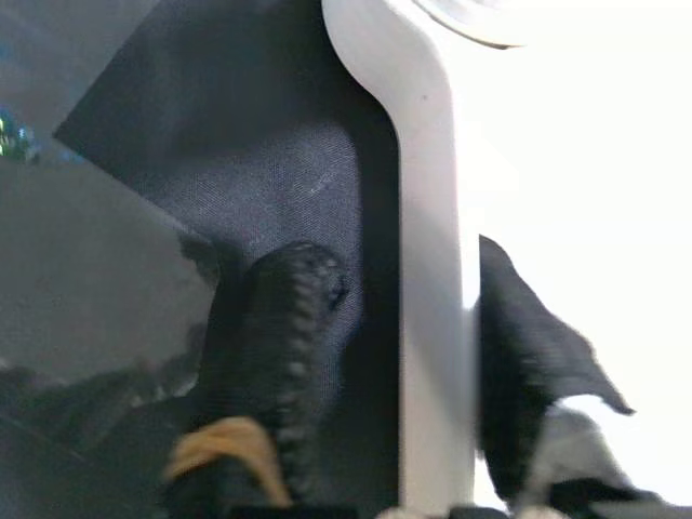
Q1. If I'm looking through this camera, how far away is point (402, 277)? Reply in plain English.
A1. The distance from the camera to point (402, 277) is 10 centimeters.

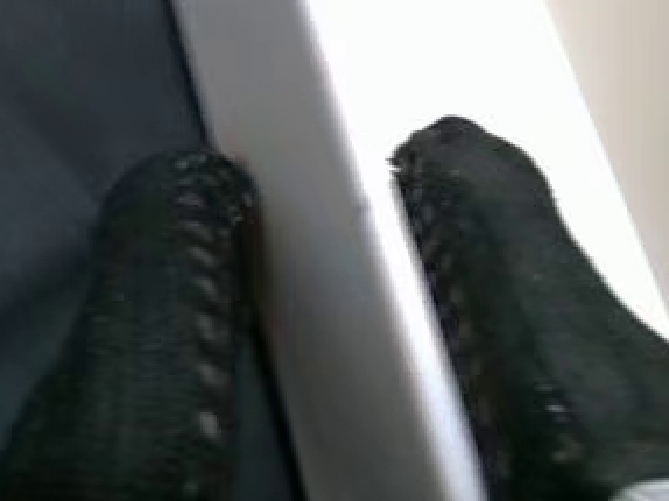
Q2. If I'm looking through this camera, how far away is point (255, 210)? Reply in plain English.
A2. The distance from the camera to point (255, 210) is 11 centimeters.

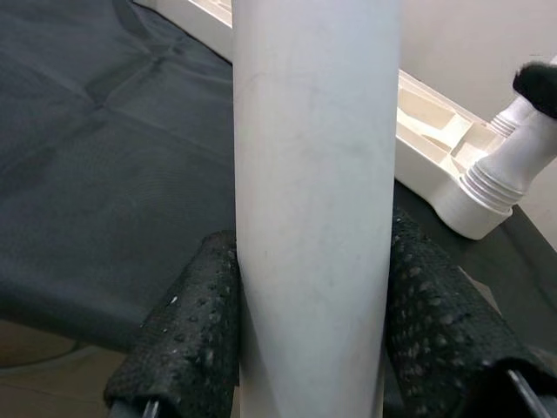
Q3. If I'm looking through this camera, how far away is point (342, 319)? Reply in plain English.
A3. The distance from the camera to point (342, 319) is 7 centimeters.

